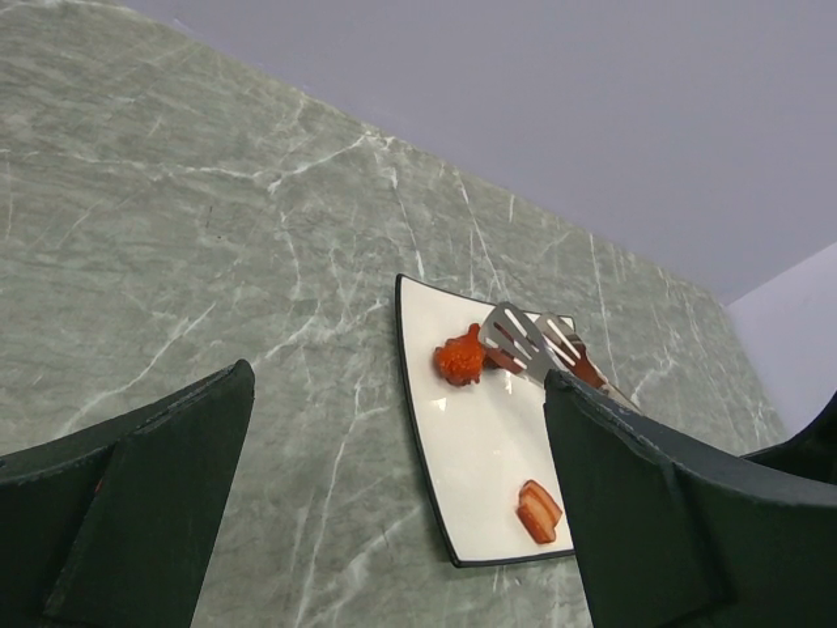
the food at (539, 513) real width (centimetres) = 4
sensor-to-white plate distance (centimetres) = 38
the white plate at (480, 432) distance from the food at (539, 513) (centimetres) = 7
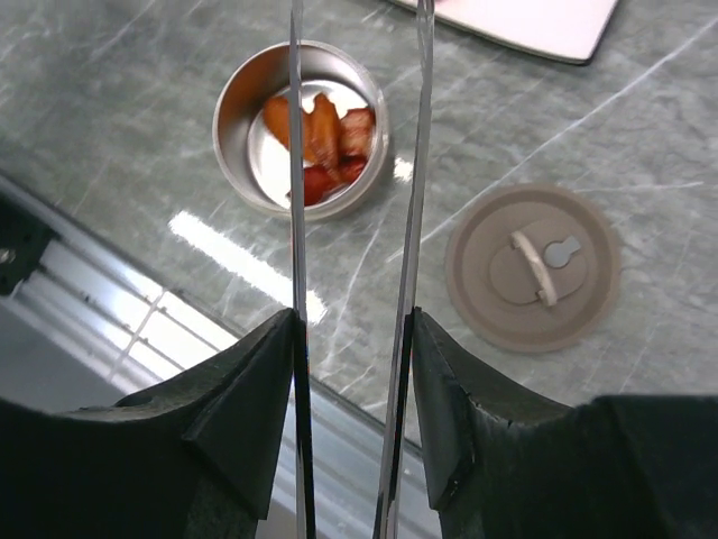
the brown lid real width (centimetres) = 11
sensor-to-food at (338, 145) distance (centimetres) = 30
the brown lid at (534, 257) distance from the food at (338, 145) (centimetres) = 15
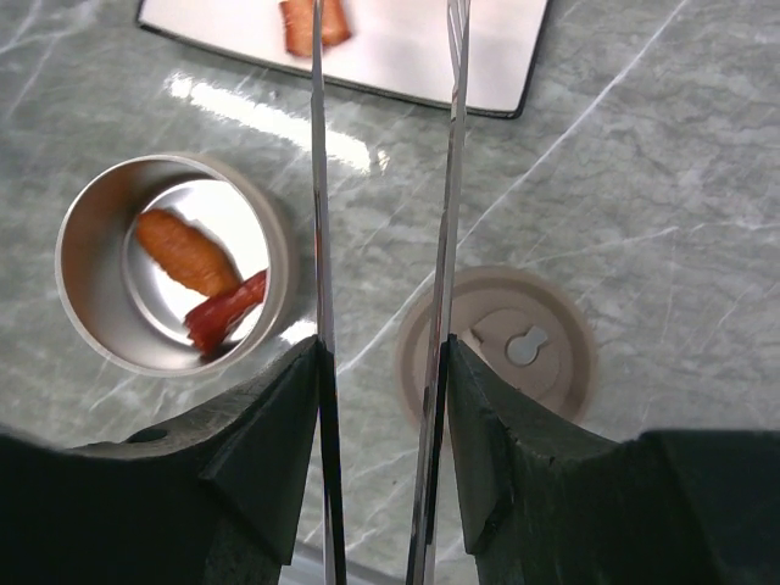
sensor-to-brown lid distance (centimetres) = 27
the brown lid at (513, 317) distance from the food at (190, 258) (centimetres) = 18
